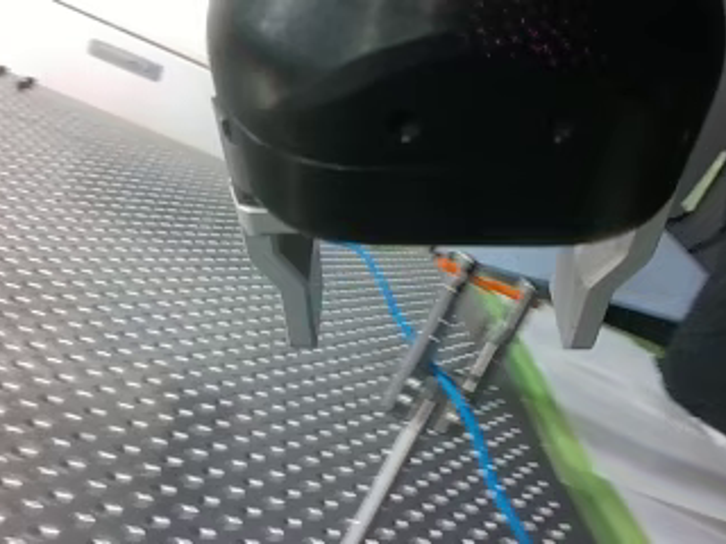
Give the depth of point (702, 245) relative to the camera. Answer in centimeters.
From the viewpoint of this photo, point (702, 245) is 127.4 centimeters away.
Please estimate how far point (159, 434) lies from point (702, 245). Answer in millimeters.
The distance of point (159, 434) from point (702, 245) is about 1194 millimeters.
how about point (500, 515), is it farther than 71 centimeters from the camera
No
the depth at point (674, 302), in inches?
The distance from the camera to point (674, 302) is 40.7 inches.
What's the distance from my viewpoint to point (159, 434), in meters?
Along the camera's viewing axis, point (159, 434) is 0.342 meters out.
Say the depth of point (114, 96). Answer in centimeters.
The z-distance from the camera to point (114, 96) is 117.0 centimeters.
